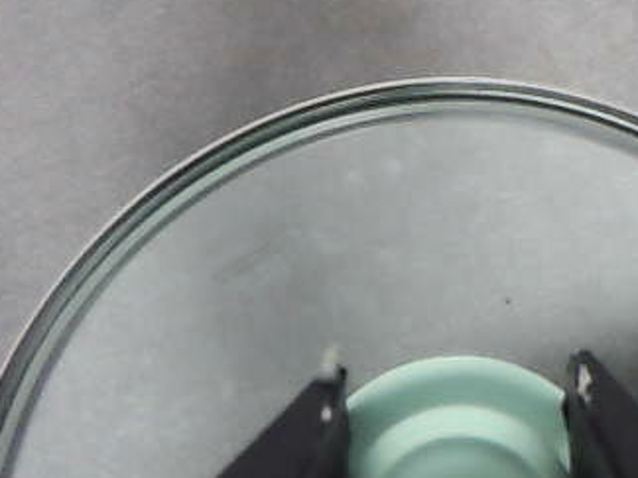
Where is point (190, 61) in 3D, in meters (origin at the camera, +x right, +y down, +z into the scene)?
(-0.060, -0.083, 0.427)

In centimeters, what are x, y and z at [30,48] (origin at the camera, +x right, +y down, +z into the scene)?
(-13.2, -9.0, 43.7)

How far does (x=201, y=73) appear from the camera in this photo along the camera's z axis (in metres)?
0.425

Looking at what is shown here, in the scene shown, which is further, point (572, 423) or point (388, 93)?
point (388, 93)

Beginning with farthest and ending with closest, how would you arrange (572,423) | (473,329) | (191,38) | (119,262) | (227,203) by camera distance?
1. (191,38)
2. (227,203)
3. (473,329)
4. (119,262)
5. (572,423)

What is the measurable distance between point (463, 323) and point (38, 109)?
21.6cm

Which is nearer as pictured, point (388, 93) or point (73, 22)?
point (388, 93)

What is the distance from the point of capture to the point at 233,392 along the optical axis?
38.4 cm

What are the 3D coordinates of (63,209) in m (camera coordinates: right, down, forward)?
(-0.110, -0.014, 0.414)

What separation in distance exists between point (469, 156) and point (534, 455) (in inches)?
11.87

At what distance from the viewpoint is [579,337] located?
0.371 metres

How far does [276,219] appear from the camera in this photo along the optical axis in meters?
0.399

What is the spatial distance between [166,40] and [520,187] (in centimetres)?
18.0

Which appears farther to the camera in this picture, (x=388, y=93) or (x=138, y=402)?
(x=138, y=402)

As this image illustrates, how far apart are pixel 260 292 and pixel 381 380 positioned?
27.6 centimetres

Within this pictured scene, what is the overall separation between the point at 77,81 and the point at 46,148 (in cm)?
3.5

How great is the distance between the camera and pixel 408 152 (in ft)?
1.312

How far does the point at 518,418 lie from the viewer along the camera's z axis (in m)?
0.108

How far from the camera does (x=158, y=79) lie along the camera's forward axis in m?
0.426

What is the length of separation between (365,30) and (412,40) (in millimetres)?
23

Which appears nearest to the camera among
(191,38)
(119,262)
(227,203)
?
(119,262)

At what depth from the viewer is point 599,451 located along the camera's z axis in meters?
0.095

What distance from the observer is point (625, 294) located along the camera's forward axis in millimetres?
373
